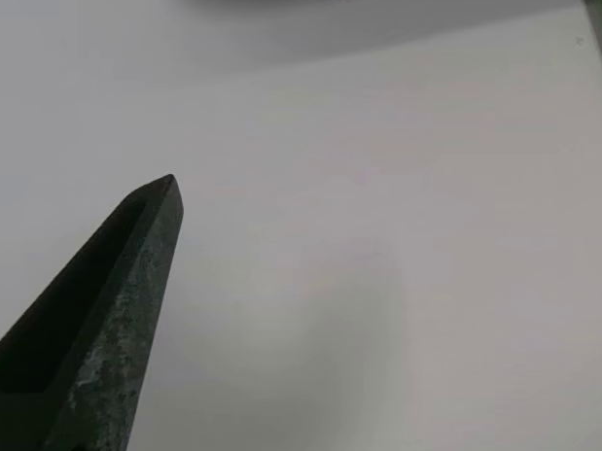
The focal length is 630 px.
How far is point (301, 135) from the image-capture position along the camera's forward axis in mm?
359

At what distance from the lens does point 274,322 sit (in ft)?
1.043

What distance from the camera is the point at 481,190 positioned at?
1.038 feet

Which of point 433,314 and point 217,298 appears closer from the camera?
point 433,314

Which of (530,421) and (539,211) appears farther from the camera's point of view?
(539,211)

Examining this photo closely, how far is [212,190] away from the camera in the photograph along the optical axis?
1.178 feet

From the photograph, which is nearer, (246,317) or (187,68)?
(246,317)

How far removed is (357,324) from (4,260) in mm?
210

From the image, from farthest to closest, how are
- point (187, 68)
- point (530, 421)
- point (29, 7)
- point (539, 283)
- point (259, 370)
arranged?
1. point (29, 7)
2. point (187, 68)
3. point (259, 370)
4. point (539, 283)
5. point (530, 421)

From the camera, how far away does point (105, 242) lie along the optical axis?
0.338 feet

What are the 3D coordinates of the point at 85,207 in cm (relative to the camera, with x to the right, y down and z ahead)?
(-12.3, -1.1, 37.8)

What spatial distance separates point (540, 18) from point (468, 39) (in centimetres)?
4.3

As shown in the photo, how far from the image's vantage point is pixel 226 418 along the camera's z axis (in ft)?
1.000

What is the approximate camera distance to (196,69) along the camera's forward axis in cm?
39.9

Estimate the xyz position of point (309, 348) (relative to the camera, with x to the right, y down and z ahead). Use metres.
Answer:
(0.005, 0.060, 0.307)

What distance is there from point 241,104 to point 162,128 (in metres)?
0.050

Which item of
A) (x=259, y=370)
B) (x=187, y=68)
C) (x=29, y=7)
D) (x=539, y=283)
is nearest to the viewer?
(x=539, y=283)

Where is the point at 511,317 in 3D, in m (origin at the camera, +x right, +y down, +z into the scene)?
(0.099, 0.043, 0.287)

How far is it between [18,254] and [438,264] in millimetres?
238

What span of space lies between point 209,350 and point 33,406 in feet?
0.819

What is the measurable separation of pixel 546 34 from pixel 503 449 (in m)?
0.227

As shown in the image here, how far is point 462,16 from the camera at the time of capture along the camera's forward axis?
363mm

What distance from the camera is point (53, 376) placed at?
79mm
